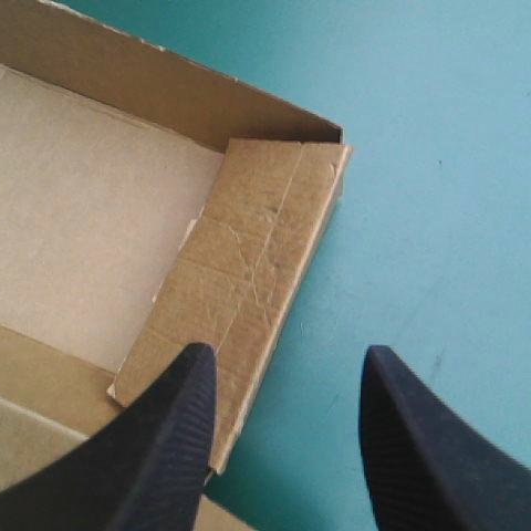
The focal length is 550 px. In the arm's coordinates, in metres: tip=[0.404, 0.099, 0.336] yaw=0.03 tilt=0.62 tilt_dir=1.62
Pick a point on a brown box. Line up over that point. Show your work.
Brown box: at (132, 201)
Where the gripper would land: (285, 384)
Error right in the image ~ -0.111 m
Error up in the image ~ 0.123 m
Image right, in the arm's axes = (cos(yaw), sin(yaw)) = (cos(0.03), sin(0.03)) = (1.000, 0.030)
Image up, in the arm's axes = (-sin(yaw), cos(yaw)) = (-0.030, 1.000)
Move = error right * image right + error up * image up = -0.111 * (1.000, 0.030) + 0.123 * (-0.030, 1.000) = (-0.115, 0.120) m
New position = tip + move = (0.404, 0.099) + (-0.115, 0.120) = (0.289, 0.219) m
Distance to move = sqrt((-0.115)**2 + 0.120**2) = 0.166 m
Lined up before the move (within 0.02 m)? 0.166 >= 0.02, so no
